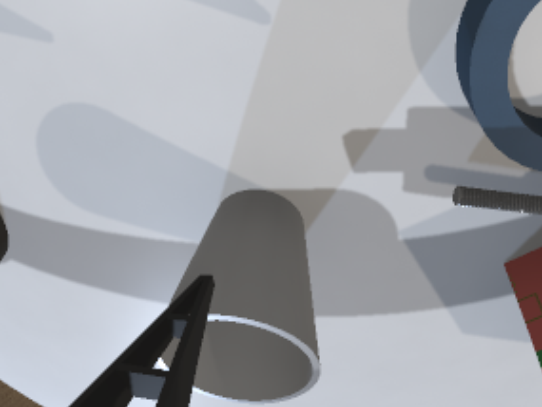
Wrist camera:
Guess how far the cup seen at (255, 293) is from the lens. 174 millimetres, roughly.
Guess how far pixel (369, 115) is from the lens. 204 millimetres, roughly.
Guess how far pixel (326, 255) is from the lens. 262 millimetres, roughly.
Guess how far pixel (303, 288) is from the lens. 196 millimetres, roughly.
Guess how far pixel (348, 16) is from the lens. 176 millimetres, roughly.
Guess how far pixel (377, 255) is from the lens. 258 millimetres, roughly.
